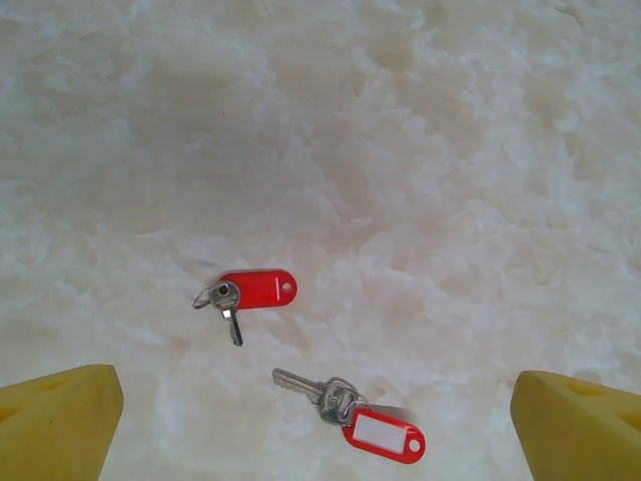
Q: How is the red tag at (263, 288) positioned relative to the gripper's fingertips? Answer with x, y, z in millimeters, where the camera axes are x right, y down, z forward.
A: (-31, -7, 146)
